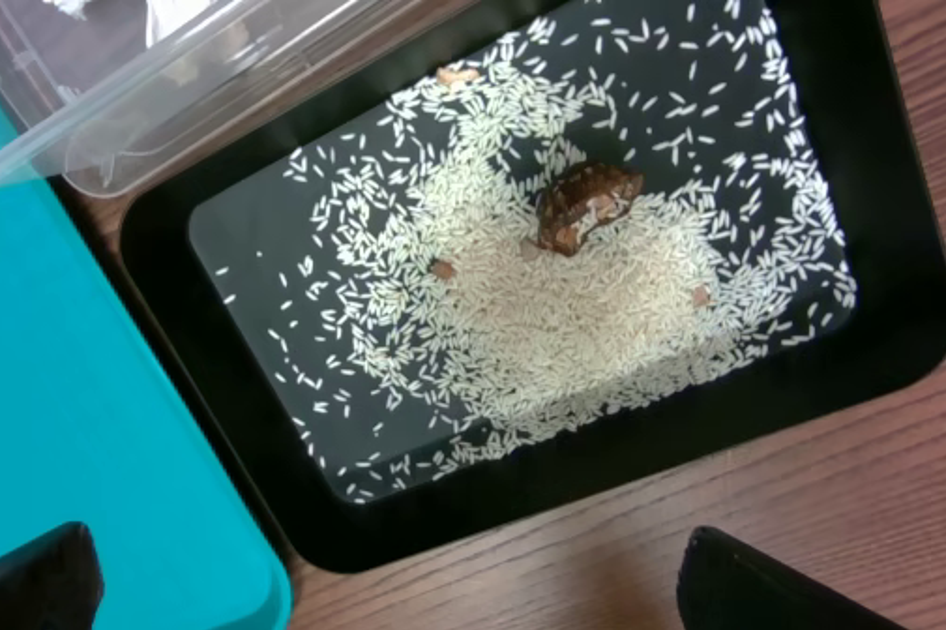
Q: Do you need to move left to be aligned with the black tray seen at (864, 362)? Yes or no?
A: No.
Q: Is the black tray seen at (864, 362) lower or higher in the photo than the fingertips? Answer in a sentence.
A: In the photo, the black tray seen at (864, 362) appears higher than the fingertips.
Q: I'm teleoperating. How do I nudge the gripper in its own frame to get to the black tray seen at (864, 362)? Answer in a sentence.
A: In gripper coordinates, the offset from the fingertips to the black tray seen at (864, 362) is 7.4 inches right, 1.5 inches down and 5.6 inches forward.
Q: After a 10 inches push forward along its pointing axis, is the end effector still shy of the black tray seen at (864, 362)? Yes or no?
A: No.
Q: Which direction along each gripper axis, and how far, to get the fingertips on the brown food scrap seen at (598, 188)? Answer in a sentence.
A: Shift 3.0 inches right, 1.1 inches up and 6.1 inches forward.
